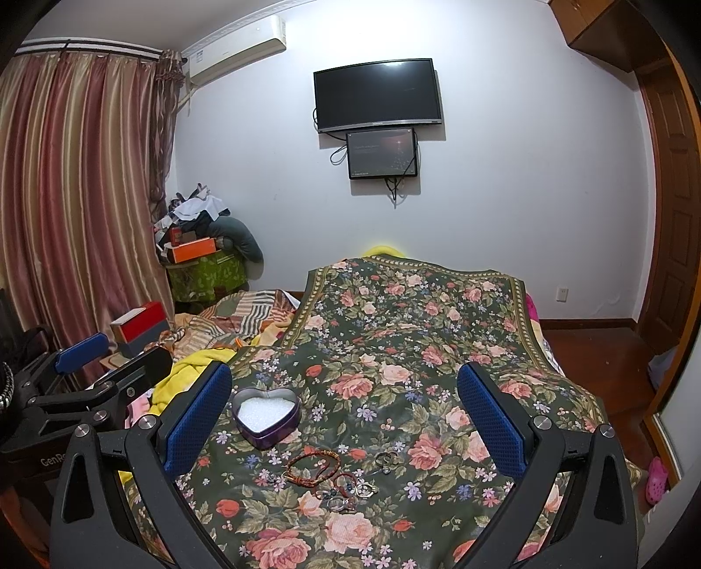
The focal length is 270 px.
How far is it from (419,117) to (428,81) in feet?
0.800

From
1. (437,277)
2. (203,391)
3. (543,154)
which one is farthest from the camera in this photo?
(543,154)

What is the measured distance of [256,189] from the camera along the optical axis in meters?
1.712

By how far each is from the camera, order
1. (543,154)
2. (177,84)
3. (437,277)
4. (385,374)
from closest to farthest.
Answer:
(385,374)
(437,277)
(543,154)
(177,84)

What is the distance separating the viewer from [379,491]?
245mm

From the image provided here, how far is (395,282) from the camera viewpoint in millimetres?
890

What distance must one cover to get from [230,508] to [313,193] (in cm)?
165.3

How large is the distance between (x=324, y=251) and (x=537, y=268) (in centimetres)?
140.1

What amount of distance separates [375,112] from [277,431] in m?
1.555

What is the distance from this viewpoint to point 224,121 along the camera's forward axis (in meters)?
1.594

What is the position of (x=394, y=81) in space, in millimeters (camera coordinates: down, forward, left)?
(-1182, 1179, -304)

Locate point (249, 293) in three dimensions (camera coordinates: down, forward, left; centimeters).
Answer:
(1.9, 127.3, 44.6)

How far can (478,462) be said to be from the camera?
0.233m

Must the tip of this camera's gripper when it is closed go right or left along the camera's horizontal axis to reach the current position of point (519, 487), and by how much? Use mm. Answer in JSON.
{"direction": "right", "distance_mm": 43}

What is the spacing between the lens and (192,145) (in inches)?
67.67

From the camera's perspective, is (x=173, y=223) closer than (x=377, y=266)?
No

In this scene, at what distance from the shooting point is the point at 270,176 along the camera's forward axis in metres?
1.656

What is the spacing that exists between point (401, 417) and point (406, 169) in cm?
134.5

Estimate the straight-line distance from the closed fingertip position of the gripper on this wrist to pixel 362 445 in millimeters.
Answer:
254

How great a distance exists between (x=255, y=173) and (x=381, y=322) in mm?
1469

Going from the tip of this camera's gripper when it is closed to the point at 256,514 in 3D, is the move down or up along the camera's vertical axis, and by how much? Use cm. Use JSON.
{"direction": "down", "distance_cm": 20.7}

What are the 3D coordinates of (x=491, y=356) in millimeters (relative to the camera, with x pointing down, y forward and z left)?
(170, 595, -381)

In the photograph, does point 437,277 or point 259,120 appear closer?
point 437,277

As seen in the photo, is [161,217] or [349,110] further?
[161,217]

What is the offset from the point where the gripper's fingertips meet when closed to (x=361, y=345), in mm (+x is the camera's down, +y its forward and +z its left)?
(74, 398, -38)

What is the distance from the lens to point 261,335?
29.68 inches

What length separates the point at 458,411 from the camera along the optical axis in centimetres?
32.5
